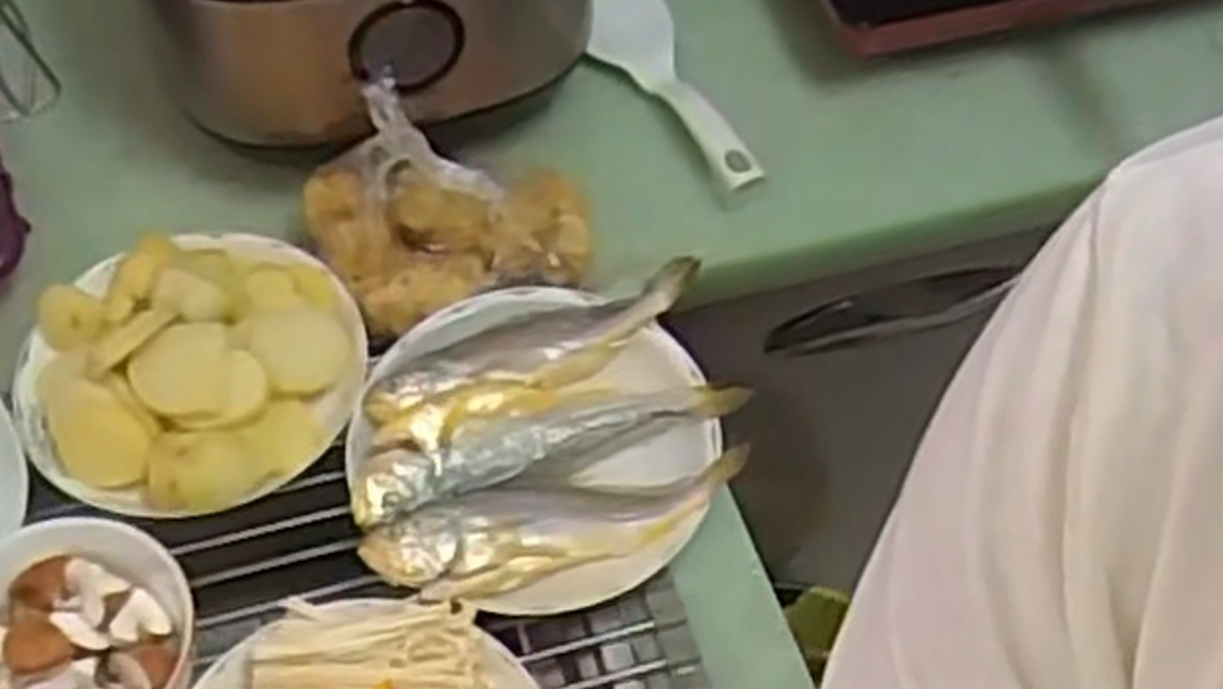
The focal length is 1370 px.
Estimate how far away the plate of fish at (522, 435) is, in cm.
68.4
